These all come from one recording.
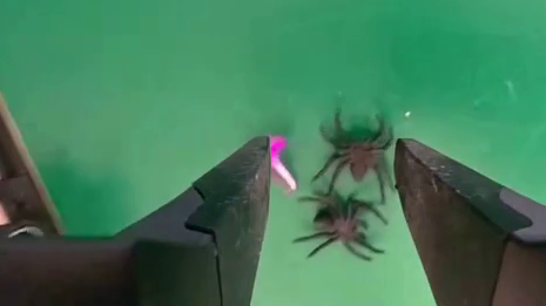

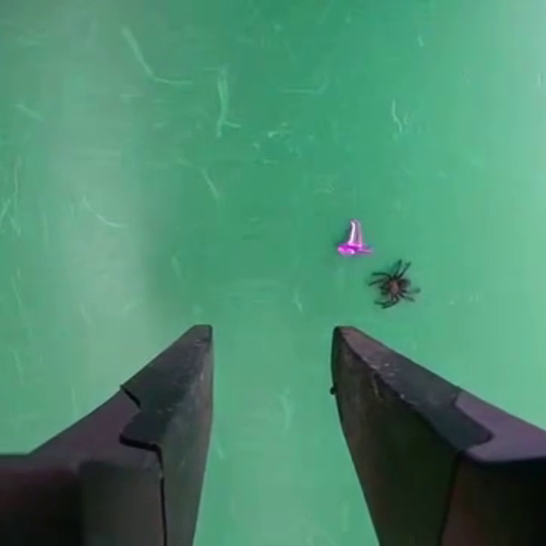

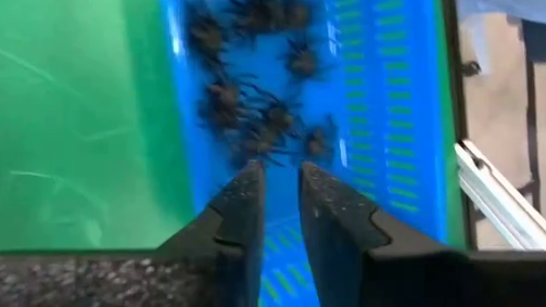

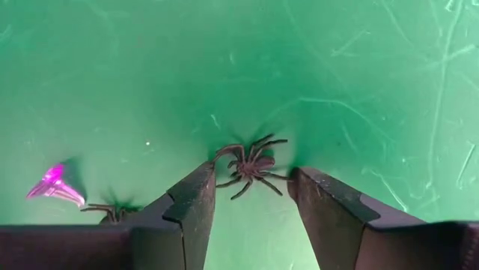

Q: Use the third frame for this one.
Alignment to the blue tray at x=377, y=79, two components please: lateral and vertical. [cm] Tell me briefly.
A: Slide 5.2 cm right and 1.3 cm up.
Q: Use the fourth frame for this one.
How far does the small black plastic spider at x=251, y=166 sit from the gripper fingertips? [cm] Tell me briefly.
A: Approximately 0.9 cm.
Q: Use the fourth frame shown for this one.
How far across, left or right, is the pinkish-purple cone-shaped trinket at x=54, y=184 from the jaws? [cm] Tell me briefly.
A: Just about 10.1 cm left.
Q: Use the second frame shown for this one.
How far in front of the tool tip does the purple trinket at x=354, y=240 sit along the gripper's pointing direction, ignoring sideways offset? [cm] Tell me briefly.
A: 21.3 cm more.
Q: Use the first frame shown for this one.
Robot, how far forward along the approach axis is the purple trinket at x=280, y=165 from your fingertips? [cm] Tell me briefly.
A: It's 2.8 cm.
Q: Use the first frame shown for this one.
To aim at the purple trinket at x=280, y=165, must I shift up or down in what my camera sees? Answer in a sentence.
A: Shift down, then it points at the purple trinket at x=280, y=165.
